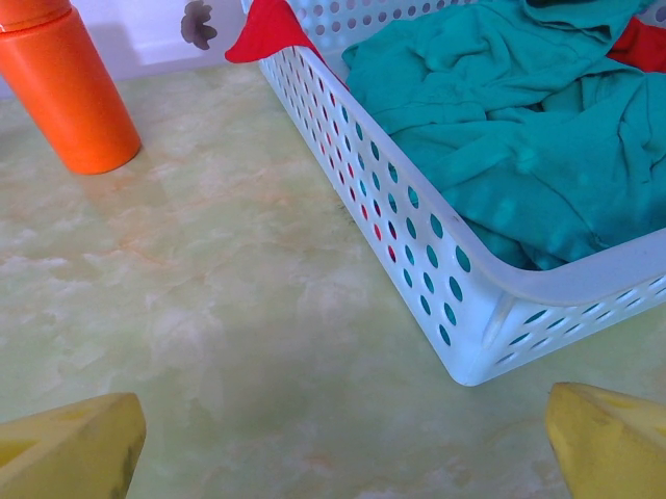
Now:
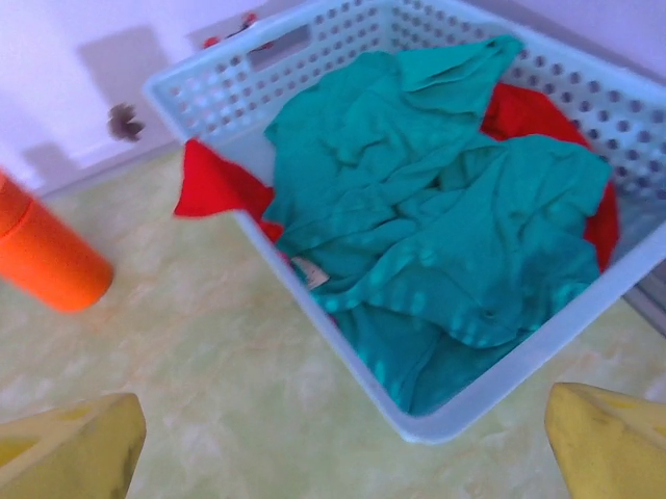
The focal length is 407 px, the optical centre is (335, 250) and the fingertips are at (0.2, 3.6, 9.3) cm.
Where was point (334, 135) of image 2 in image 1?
[426, 44]
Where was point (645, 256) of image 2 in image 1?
out of view
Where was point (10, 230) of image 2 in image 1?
[35, 28]
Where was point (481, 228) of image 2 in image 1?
[601, 147]
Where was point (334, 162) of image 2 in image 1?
[420, 70]
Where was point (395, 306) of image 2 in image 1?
[473, 212]
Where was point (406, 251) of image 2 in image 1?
[502, 144]
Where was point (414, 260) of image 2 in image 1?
[509, 160]
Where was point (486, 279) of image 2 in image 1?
[603, 203]
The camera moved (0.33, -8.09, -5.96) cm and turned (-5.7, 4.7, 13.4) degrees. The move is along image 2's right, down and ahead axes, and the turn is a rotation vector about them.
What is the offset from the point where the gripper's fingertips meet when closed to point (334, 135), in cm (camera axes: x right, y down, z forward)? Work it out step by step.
In image 1: (426, 44)
Lens distortion: small
Without the rotation = (426, 44) rotated by (5.7, -4.7, -13.4) degrees = (339, -20)
Parallax in y = -20 - 135 = -155 px
Pixels from centre = -20 - 250 = -270 px
Depth = (focal length · move down - pixels from centre · move ahead) / parallax = (407 · (-8.09) - (-270) · (-5.96)) / (-155) = (-3292.63 - 1609.2) / (-155) = -4901.83 / (-155) = 31.6 cm
Right of the camera = (x - centre x) · depth / focal length = (334 - 335) · 31.6 / 407 = -0.1 cm
Down from the camera = (y - centre y) · depth / focal length = (135 - 250) · 31.6 / 407 = -8.9 cm
From the fingertips = (right, down, depth) - fingertips = (-0.1, -8.9, 31.6) - (0.2, 3.6, 9.3) = (-0.3, -12.5, 22.3) cm
If I closed now, would that point be between the fingertips? no
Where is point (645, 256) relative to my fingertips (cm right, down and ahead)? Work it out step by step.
In image 1: out of view, so can't triangulate
Depth ≈ 18.4 cm
Right of the camera ≈ 14.2 cm
Down from the camera ≈ 0.3 cm
From the fingertips = (right, down, depth) - fingertips = (14.2, 0.3, 18.4) - (0.2, 3.6, 9.3) = (14.0, -3.3, 9.1) cm
If I closed now, would that point be between the fingertips? no
